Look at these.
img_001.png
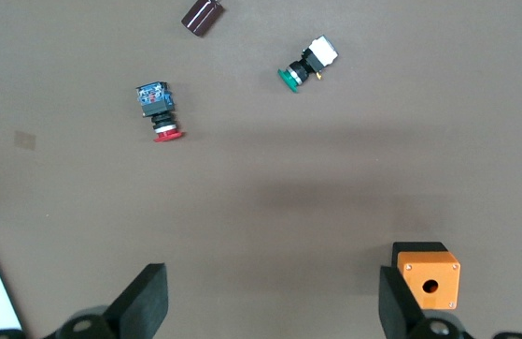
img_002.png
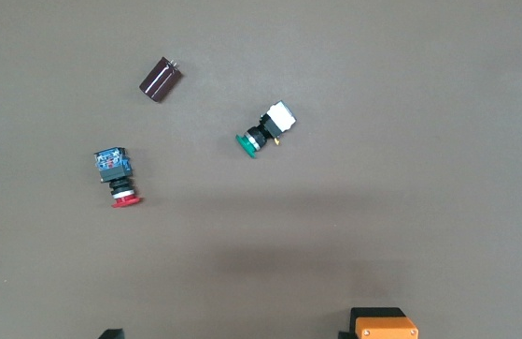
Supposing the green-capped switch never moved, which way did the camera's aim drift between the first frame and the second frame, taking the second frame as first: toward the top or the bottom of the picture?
the bottom
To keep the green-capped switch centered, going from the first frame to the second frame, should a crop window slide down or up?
down
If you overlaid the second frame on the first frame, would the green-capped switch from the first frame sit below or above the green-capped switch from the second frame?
above
